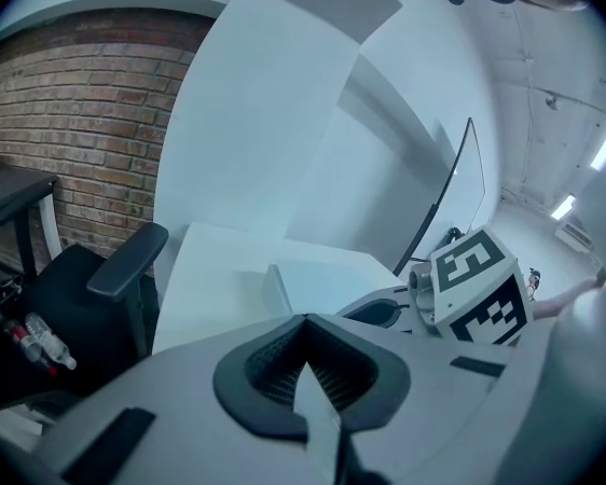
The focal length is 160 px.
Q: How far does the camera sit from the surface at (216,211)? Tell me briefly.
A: From the viewpoint of this photo, the surface at (216,211) is 432 millimetres away.
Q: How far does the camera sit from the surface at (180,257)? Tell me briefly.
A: From the viewpoint of this photo, the surface at (180,257) is 279 millimetres away.
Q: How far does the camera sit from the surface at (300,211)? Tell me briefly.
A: From the viewpoint of this photo, the surface at (300,211) is 761 millimetres away.
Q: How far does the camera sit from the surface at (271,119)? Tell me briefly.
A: From the viewpoint of this photo, the surface at (271,119) is 365 millimetres away.
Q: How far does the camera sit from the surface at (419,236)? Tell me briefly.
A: From the viewpoint of this photo, the surface at (419,236) is 767 millimetres away.
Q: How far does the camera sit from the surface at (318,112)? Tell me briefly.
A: From the viewpoint of this photo, the surface at (318,112) is 397 millimetres away.
